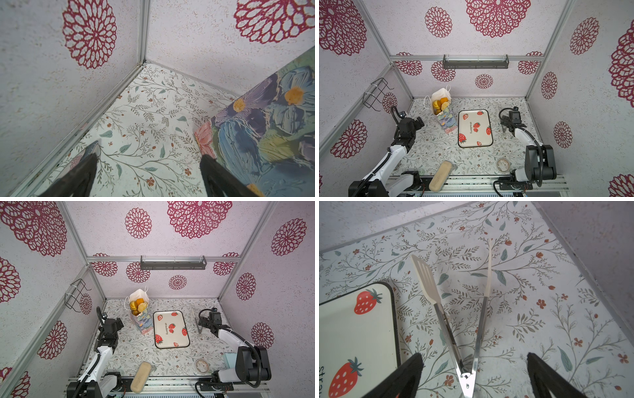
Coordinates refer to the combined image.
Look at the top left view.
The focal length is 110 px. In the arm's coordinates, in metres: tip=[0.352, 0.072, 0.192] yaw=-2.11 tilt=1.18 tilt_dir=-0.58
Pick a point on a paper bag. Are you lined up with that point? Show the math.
Paper bag: at (272, 127)
Spot straight below the gripper: (138, 184)
Offset right in the picture ≈ 0.154 m
Offset up in the picture ≈ 0.036 m
Picture right, in the arm's axes = (cos(yaw), sin(yaw)) = (cos(-2.11), sin(-2.11)) = (-0.513, -0.858)
Picture up, in the arm's axes = (-sin(yaw), cos(yaw)) = (0.858, -0.513)
Move = offset right · picture right + offset up · picture up = 0.154 · (-0.513, -0.858) + 0.036 · (0.858, -0.513) = (-0.048, -0.151) m
New position = tip + move = (0.352, 0.072) + (-0.048, -0.151) = (0.304, -0.079) m
Distance to move = √((-0.048)² + (-0.151)²) = 0.158 m
Lined up (within 0.02 m)? 0.158 ≥ 0.02, so no
